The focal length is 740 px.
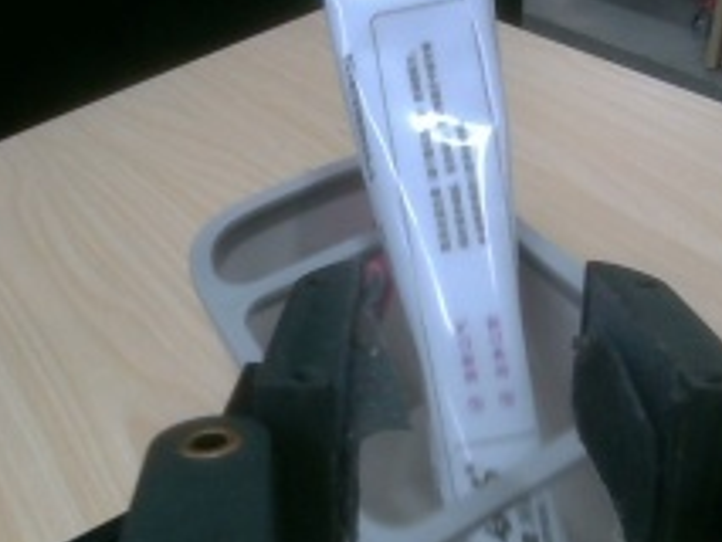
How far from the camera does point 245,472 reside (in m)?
0.064

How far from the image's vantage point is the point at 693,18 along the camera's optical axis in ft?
5.927

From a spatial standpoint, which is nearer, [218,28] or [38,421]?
[38,421]

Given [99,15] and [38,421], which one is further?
[99,15]

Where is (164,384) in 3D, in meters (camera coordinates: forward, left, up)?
(0.316, 0.082, -0.048)

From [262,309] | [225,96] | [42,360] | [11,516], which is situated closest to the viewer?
[262,309]

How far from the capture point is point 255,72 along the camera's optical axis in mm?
513

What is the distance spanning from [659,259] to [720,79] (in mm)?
1488

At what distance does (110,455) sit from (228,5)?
41.0cm

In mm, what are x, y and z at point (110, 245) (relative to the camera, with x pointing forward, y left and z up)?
(392, 130, 13)

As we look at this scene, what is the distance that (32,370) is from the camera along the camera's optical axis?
1.094ft

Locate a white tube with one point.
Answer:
[435,242]

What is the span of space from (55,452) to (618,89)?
0.360m

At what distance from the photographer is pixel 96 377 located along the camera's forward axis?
0.325 meters

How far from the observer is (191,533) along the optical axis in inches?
2.25

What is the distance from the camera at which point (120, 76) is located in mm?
571

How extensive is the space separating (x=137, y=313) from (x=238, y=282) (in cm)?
17.2

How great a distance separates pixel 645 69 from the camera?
1.660 metres
